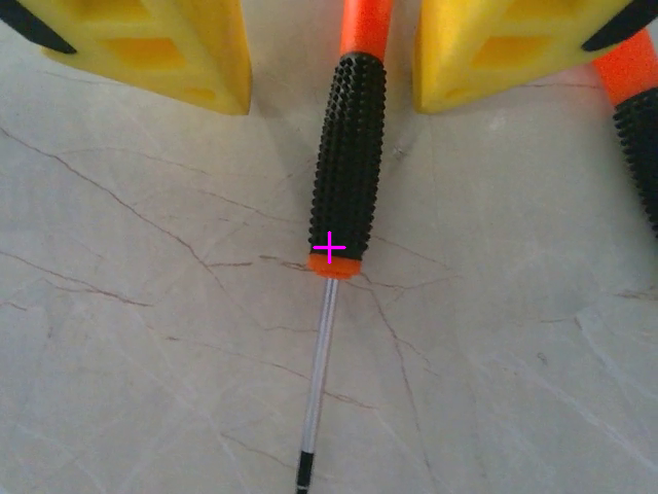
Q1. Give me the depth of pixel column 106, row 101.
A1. 0.095 meters

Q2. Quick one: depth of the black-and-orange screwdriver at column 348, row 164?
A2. 0.080 meters

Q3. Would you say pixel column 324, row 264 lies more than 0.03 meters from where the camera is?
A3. yes

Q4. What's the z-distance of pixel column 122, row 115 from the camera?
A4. 0.094 meters

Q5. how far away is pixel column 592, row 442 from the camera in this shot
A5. 0.084 meters

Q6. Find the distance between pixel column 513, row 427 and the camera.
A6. 0.085 meters

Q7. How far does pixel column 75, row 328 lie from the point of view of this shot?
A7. 0.088 meters

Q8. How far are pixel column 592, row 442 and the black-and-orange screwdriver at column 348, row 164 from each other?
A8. 0.078 meters

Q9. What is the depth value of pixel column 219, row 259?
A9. 0.090 meters

